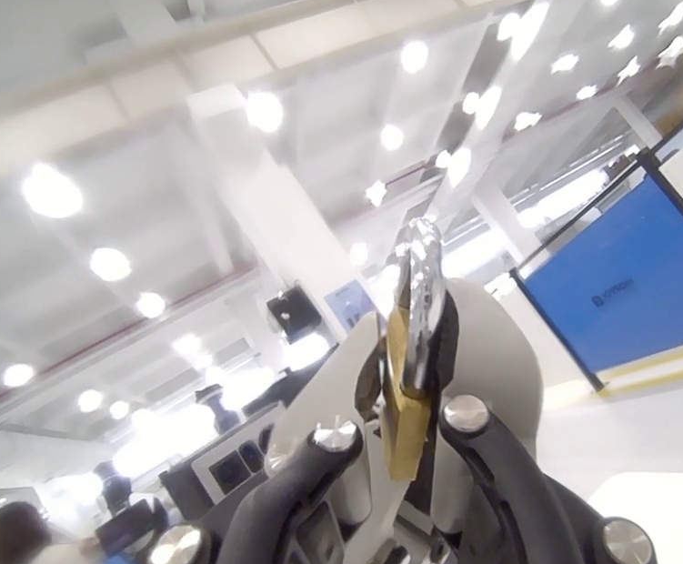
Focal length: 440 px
Input: From the camera, how far is the spot at (29, 15)?
Output: Looks like 10.3ft.
Input: From this vantage point, how far off is the spot at (435, 108)?
Output: Looks like 17.6ft.
Input: Give me the range from the camera to the spot at (87, 346).
Output: That's 19.5ft.
